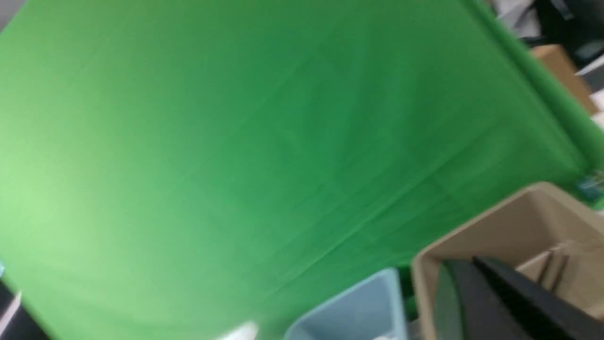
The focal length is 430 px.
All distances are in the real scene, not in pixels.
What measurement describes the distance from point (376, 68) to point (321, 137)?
0.437 ft

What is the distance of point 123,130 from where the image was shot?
75.4 cm

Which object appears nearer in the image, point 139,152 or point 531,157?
point 531,157

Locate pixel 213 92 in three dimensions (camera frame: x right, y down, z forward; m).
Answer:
(-0.158, -0.139, 0.695)

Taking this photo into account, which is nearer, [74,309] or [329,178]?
[329,178]

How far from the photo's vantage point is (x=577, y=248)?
567mm

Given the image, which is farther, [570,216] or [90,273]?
[90,273]

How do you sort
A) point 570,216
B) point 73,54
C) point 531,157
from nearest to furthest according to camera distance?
point 570,216 → point 531,157 → point 73,54

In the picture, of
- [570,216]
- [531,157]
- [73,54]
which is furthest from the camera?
[73,54]

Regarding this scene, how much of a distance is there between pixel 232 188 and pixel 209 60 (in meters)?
0.212

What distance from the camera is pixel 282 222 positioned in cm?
72.5

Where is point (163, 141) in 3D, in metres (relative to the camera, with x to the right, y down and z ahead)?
(-0.255, -0.062, 0.741)

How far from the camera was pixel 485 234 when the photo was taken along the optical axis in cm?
64.1

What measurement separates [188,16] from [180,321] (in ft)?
1.815

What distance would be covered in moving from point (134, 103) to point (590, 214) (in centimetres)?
68.3

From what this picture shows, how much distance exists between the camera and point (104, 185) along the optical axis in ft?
2.596

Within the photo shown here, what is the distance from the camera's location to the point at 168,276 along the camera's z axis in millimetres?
803

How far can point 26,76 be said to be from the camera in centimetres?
77.9

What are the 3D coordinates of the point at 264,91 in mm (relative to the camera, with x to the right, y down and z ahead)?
(-73, -136, 675)

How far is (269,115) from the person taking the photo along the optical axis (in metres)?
0.683

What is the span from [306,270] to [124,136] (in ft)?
1.298

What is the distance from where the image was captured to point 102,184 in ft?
2.600

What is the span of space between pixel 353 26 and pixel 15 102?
0.642 meters
